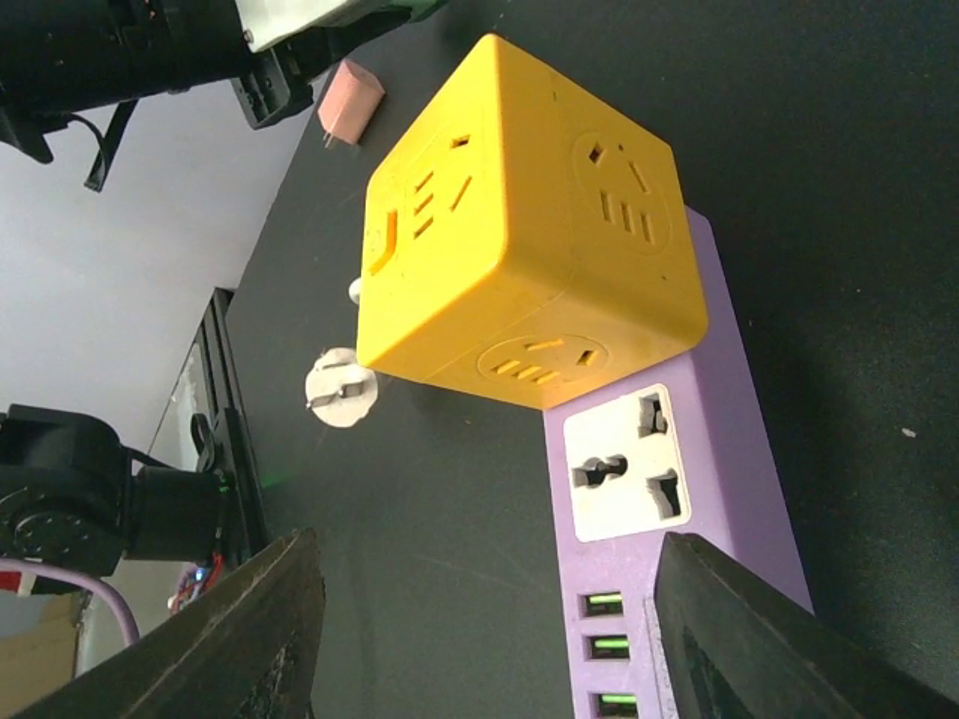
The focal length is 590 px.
[INFO] sideways and up-down end effector shift to the cube seen at (x=517, y=225): Right 4 mm; up 49 mm
[INFO] planar gripper move to the small pink plug seen at (x=355, y=102): Left 89 mm; up 57 mm
[INFO] distance, fingertips to the strip seen at (x=705, y=496): 56 mm
[INFO] forward reach from the gripper tips to the cube seen at (x=517, y=225): 30 mm
